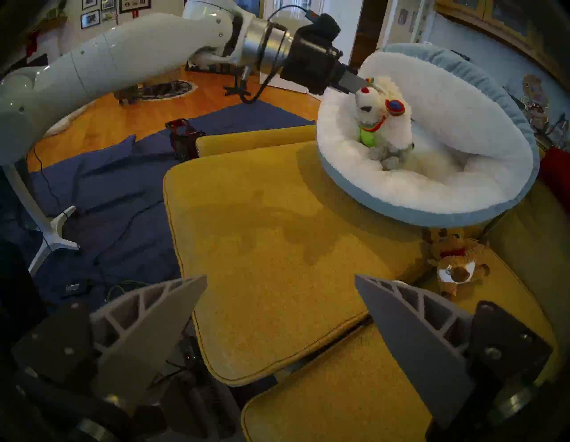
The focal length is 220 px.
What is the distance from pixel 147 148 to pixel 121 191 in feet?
1.721

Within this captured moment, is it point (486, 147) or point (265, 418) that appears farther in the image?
point (486, 147)

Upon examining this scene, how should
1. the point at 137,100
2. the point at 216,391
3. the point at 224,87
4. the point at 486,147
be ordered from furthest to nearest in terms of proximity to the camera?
the point at 224,87, the point at 137,100, the point at 216,391, the point at 486,147

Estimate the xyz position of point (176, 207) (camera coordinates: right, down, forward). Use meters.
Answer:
(-0.251, -0.028, 0.507)

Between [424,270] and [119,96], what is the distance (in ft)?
11.616

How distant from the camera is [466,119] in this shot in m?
0.327

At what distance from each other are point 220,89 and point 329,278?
3.537m

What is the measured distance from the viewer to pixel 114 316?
0.063 m

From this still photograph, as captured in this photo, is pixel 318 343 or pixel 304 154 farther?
pixel 304 154

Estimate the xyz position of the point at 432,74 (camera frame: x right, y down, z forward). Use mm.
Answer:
(283, -270, 341)

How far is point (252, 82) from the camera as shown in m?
3.422

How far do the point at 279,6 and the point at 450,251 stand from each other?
381.9 centimetres

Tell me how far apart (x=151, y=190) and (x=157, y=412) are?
4.332 ft

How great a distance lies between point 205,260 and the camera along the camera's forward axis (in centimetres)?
39.8

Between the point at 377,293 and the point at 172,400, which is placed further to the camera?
the point at 172,400

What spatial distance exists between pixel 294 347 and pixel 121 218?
140.4 cm

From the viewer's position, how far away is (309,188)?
0.546 m

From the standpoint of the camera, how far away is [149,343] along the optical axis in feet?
0.214

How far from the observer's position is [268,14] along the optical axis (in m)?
2.677

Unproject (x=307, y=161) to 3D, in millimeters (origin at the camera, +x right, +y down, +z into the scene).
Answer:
(77, -170, 638)

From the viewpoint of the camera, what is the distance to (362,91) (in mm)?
305

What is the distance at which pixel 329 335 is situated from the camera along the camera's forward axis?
1.136 ft

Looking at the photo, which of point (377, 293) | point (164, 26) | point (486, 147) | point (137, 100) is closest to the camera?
point (377, 293)
